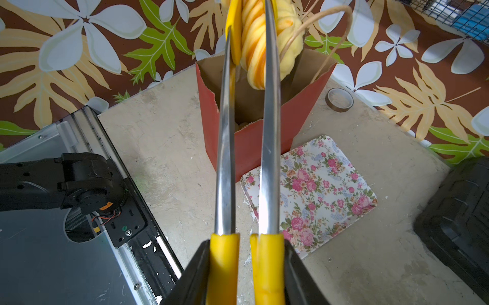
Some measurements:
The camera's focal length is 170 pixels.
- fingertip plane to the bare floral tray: 29.2 centimetres
